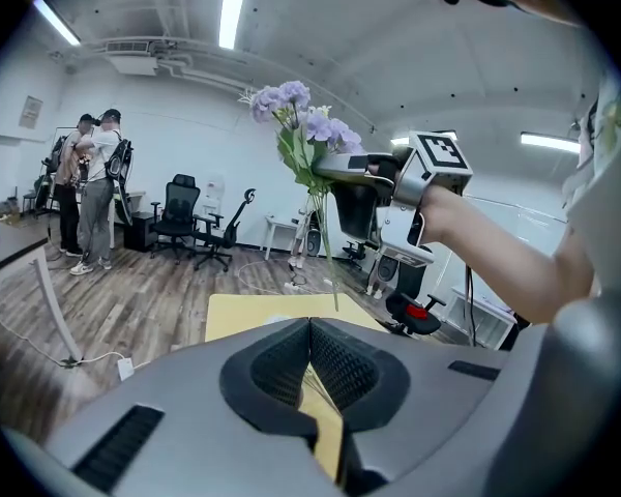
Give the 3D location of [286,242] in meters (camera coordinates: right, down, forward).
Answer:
(-0.611, -0.142, 3.891)

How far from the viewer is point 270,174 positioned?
10.413 feet

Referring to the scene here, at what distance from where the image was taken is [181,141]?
6.874 feet

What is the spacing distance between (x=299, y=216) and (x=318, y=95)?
299.4 cm

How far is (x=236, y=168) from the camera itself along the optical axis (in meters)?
2.797

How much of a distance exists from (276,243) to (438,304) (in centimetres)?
393.0

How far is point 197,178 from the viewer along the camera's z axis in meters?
2.487

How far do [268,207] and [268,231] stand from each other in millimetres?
552

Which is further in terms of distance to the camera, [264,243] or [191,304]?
[264,243]

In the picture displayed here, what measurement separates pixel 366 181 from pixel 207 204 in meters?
3.260

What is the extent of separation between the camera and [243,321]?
45.7cm

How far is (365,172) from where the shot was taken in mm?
161

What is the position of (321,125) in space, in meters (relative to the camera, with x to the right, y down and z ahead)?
(0.014, -0.155, 0.166)

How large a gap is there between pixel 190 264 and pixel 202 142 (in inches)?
92.40

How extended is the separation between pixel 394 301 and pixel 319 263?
2415 millimetres

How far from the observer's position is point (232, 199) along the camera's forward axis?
116.33 inches

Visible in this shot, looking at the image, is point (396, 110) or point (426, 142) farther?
point (396, 110)

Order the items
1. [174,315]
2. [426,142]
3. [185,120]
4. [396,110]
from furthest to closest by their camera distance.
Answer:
1. [396,110]
2. [185,120]
3. [174,315]
4. [426,142]

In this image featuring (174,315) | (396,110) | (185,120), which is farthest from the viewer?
(396,110)

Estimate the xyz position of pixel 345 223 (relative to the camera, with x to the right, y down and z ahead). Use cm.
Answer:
(4.9, -3.6, 21.6)

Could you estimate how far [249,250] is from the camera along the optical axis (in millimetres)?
3340

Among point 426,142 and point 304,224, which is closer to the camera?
point 426,142

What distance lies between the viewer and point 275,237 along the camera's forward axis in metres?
3.713
